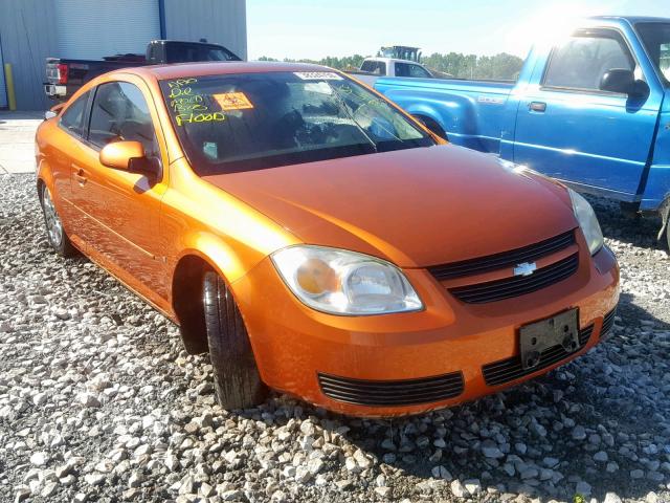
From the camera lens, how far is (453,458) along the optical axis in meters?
2.69

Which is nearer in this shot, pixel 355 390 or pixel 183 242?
pixel 355 390

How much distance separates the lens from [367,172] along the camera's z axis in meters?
3.11

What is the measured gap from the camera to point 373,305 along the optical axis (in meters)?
2.38

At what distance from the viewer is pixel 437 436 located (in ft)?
9.22

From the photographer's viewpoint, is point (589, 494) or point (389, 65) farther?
point (389, 65)

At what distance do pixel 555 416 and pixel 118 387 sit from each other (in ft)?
6.81

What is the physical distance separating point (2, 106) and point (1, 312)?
1700cm

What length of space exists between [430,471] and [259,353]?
2.68 feet

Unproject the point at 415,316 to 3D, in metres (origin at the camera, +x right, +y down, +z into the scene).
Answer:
(0.28, 0.23, 2.36)

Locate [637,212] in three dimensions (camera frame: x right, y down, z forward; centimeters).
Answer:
(244, -32, 538)

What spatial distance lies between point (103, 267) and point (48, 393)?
1.18m

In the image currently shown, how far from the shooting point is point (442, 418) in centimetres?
294

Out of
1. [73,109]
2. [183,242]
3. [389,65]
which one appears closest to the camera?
[183,242]

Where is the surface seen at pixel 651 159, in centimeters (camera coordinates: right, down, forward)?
(235, -68, 496)

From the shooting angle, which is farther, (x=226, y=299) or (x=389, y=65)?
(x=389, y=65)

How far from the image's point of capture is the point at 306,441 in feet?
9.10

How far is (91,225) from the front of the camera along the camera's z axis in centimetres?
419

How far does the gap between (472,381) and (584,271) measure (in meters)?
0.74

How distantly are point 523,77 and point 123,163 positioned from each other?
4.04m

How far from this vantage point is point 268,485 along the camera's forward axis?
254 centimetres

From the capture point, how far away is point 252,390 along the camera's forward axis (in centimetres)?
290

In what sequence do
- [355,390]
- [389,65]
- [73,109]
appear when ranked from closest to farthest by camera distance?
[355,390] < [73,109] < [389,65]
